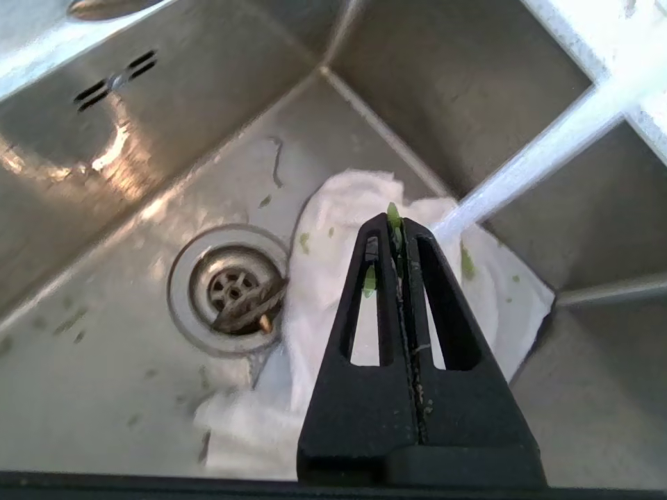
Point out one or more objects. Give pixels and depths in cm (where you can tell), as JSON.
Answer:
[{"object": "drain", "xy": [231, 288], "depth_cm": 42.3}, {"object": "white cloth", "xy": [338, 228], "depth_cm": 44.7}, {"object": "sink", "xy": [45, 207]}]

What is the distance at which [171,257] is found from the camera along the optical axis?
1.340 ft

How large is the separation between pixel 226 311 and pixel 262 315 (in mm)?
33

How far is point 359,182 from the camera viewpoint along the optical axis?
1.518ft

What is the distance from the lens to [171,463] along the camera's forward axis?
36.1 cm

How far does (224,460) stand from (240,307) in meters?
0.129

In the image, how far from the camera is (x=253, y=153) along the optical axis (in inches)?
17.67

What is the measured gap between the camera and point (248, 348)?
1.363ft

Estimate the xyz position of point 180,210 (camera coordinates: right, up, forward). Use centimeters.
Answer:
(-14.0, 3.7, 41.7)

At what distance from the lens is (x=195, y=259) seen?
0.416 metres

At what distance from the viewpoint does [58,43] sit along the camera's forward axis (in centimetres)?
21.5

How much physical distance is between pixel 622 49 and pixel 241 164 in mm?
335

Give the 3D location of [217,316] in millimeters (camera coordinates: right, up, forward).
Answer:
(-106, -61, 415)

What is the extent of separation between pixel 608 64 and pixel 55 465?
1.661 ft

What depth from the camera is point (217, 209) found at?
42.8 cm
